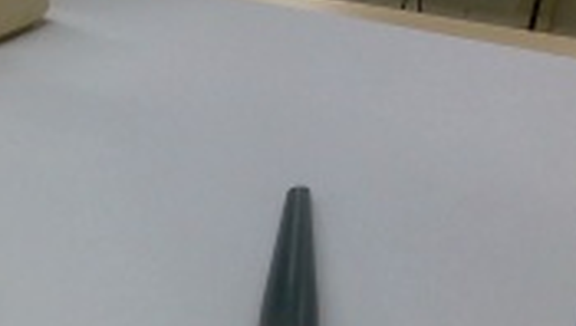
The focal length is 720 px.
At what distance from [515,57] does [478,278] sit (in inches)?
8.65

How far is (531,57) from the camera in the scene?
0.435 m

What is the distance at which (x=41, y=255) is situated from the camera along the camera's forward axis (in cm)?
23.9

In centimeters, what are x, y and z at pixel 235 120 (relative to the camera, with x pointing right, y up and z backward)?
(-2.6, 2.0, -34.0)

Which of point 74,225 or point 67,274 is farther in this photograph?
point 74,225

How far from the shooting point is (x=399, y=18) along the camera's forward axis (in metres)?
0.552

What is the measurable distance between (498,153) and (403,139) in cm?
3.9

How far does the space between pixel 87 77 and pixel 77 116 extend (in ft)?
0.156

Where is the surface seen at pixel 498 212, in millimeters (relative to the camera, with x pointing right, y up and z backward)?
(77, -19, -285)

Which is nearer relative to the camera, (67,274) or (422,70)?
(67,274)

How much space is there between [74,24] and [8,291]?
272mm

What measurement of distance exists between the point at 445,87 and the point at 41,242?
0.757 feet

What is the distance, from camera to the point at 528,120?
1.178 ft

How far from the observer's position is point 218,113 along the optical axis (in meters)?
0.346

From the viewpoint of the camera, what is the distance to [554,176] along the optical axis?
31.1 centimetres

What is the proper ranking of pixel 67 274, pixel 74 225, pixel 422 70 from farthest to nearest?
1. pixel 422 70
2. pixel 74 225
3. pixel 67 274

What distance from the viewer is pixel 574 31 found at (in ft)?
4.876

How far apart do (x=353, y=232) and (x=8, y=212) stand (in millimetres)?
129

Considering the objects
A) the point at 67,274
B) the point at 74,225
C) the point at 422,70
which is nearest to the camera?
the point at 67,274

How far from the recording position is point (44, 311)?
0.214m

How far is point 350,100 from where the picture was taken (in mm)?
367

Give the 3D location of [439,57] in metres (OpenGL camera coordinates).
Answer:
(0.083, 0.060, -0.428)
